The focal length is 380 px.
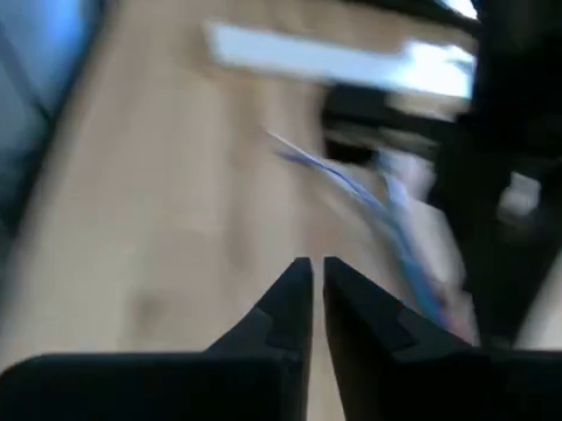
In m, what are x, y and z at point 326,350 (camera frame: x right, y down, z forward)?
(0.023, 0.072, 0.195)

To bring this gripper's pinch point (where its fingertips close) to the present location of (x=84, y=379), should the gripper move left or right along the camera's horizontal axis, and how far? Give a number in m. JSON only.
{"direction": "left", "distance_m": 0.029}

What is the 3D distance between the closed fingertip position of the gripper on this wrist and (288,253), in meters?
0.118

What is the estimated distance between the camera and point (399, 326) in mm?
65

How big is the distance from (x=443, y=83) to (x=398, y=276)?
274 millimetres

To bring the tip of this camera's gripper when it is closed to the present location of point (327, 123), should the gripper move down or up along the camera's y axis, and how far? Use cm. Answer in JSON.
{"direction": "up", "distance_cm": 5.9}

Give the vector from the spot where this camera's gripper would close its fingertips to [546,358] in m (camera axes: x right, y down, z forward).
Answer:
(0.013, -0.005, -0.075)

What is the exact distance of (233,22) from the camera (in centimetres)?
37.7

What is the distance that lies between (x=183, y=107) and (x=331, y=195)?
12.8 cm

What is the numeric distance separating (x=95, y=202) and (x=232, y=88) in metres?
0.151

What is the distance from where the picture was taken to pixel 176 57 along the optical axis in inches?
12.45

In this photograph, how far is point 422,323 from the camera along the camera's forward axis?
66 mm

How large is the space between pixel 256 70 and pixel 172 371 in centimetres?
33.0

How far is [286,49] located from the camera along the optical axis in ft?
1.207

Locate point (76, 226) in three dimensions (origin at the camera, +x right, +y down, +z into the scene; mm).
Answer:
(-109, 8, 201)

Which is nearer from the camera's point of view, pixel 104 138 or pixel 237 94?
pixel 104 138

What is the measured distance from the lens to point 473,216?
0.152m

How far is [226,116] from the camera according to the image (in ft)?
0.943

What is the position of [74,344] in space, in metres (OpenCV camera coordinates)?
(-0.091, 0.059, 0.167)

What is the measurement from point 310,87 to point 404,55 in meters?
0.161

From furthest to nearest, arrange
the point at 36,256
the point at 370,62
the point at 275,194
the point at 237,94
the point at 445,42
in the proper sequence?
the point at 445,42
the point at 370,62
the point at 237,94
the point at 275,194
the point at 36,256

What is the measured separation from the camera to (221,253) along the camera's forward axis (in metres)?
0.215

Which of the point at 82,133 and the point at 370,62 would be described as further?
the point at 370,62

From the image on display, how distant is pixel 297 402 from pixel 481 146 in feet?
0.487

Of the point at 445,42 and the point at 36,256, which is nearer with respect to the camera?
the point at 36,256

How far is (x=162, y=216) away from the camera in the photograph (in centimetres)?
21.9

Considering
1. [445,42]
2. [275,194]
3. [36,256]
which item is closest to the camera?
[36,256]
